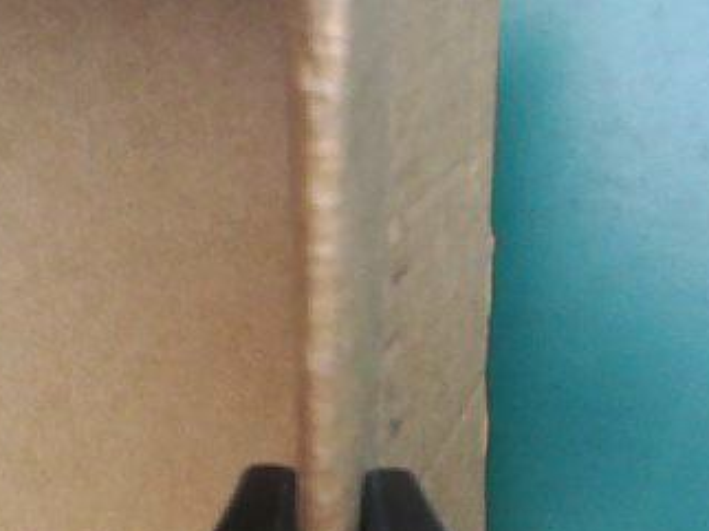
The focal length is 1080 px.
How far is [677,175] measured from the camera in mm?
205

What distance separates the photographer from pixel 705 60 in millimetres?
203

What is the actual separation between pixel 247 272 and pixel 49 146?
4.2 cm

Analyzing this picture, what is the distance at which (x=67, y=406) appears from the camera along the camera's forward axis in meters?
0.20

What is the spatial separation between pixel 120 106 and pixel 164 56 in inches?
0.49

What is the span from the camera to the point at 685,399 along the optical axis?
0.673 ft

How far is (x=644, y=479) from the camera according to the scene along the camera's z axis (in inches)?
8.16

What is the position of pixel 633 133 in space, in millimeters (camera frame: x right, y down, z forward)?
(52, -25, 207)

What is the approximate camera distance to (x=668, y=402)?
0.21 m

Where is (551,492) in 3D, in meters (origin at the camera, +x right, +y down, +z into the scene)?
(0.038, 0.044, 0.211)

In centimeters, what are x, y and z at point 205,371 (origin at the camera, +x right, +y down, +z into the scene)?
(-2.6, 1.9, 19.2)

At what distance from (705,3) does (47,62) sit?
0.12 m

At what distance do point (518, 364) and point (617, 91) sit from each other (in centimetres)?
5.5

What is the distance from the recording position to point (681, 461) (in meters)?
0.21

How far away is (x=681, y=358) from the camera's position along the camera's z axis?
8.09 inches

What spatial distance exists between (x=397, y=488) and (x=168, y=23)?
3.75 inches

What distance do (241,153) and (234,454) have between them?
0.06 m

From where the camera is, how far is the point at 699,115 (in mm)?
203
